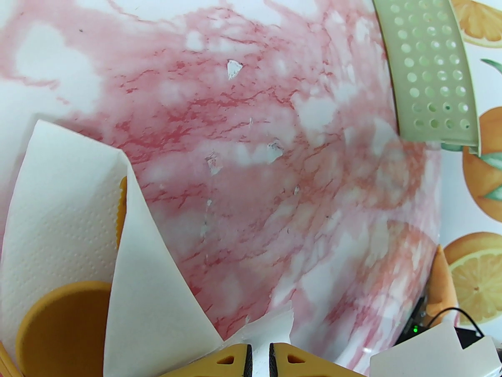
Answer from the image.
Prompt: Would a gripper starting at the right edge of the image have more or less risk of hitting the orange spoon bowl at (62, 338) than one at the left edge?
Response: less

Prompt: If this photo were printed mirror-reversed across a two-page spread, which page would the fork at (121, 204) be on, right or left?
Response: right

Prompt: After the wrist spins the camera 360 degrees about its viewing axis, where does the fork at (121, 204) appear, right or left?
Response: left

Prompt: Which vertical edge of the picture, left or right, is nearest to the orange spoon bowl at (62, 338)?
Response: left

